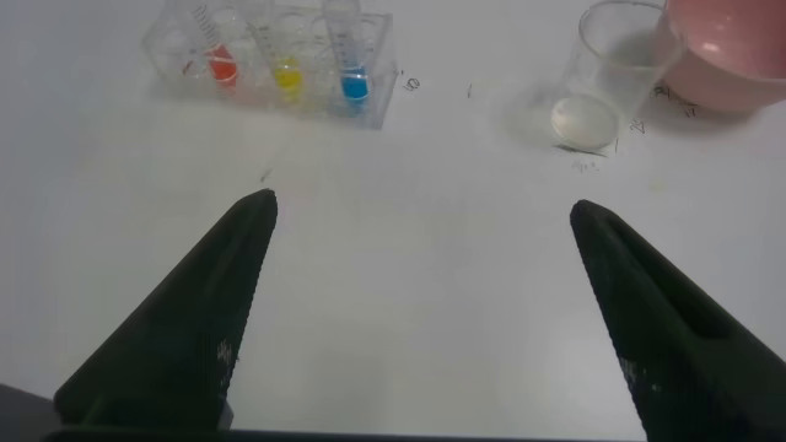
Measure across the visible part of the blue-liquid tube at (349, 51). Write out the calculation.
Real size ≈ 2.6 cm
Edges: (334, 54), (363, 50)
Size in the image = √((363 − 334)² + (54 − 50)²) = 29 px
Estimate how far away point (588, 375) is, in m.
0.298
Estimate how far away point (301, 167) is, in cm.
40.0
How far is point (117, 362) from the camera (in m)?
0.066
